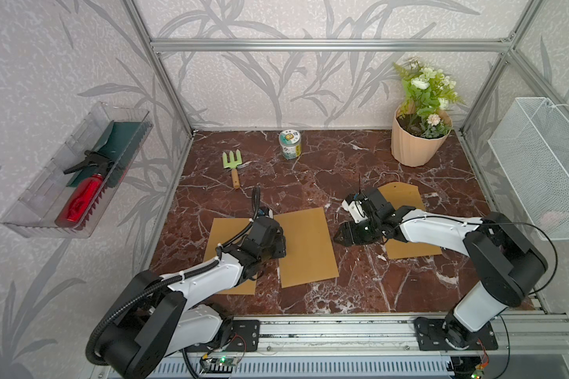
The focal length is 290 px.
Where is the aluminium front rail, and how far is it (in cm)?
(520, 337), 75.5 cm
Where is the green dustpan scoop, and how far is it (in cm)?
(122, 137), 76.3 cm
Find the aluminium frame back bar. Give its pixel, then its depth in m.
(504, 45), 0.953 m
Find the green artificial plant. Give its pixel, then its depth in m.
(429, 94), 0.928 m
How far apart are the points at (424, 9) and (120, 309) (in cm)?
103.9
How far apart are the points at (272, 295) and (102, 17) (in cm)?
88.3
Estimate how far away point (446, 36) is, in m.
0.967
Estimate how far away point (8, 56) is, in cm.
53.7
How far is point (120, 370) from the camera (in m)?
0.402
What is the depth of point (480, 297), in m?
0.551
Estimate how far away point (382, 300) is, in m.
0.810
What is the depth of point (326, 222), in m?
0.953
